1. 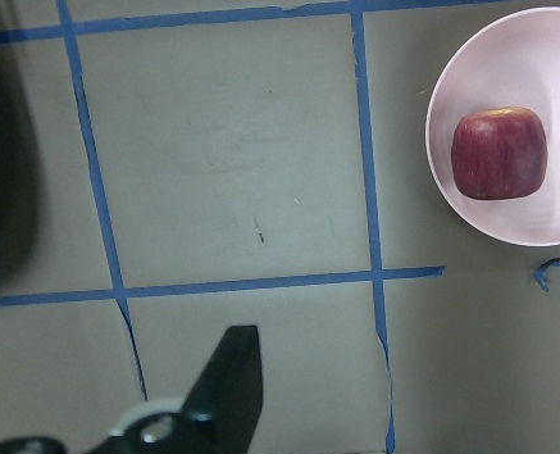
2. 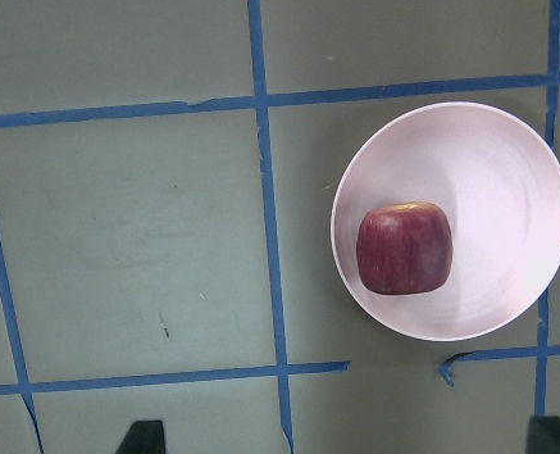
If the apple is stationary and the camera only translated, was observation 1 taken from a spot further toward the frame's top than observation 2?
No.
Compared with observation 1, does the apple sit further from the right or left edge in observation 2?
Right.
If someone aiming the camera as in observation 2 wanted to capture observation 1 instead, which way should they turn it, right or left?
Left.
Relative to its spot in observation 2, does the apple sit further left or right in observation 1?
Right.
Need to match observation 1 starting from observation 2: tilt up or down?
Down.
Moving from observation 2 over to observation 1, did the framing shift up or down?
Down.
